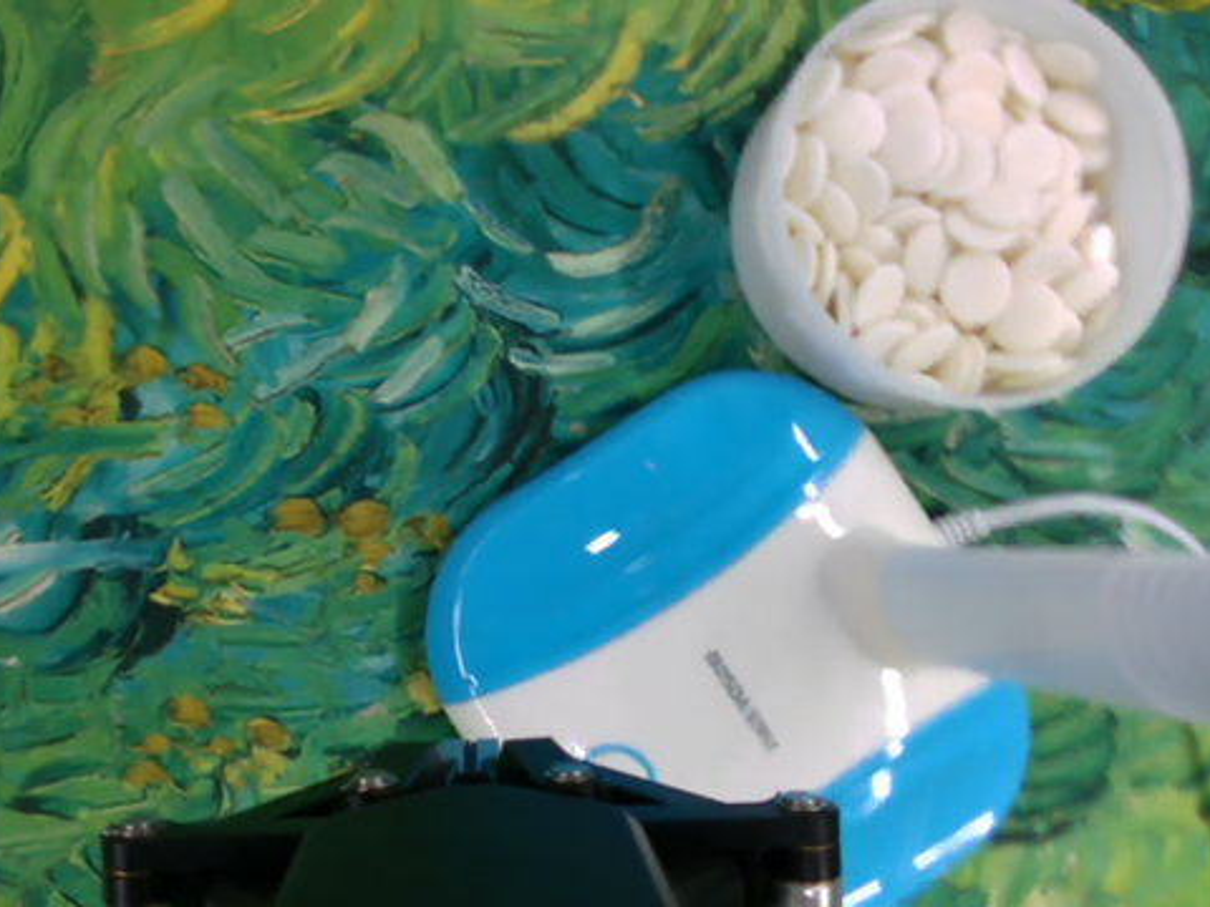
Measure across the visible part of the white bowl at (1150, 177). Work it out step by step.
Real span ≈ 13.7 cm
Opposite edges: (732, 205), (1191, 205)
Span in pixels = 1191 − 732 = 459 px
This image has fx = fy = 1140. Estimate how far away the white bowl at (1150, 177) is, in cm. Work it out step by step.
Distance from the camera = focal length × real span ÷ span in pixels = 1140 × 13.7 ÷ 459 = 34.0 cm
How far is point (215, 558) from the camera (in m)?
0.353
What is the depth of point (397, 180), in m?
0.363
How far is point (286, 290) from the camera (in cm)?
35.8
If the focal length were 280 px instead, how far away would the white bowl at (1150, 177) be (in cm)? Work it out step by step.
Distance from the camera = focal length × real span ÷ span in pixels = 280 × 13.7 ÷ 459 = 8.4 cm
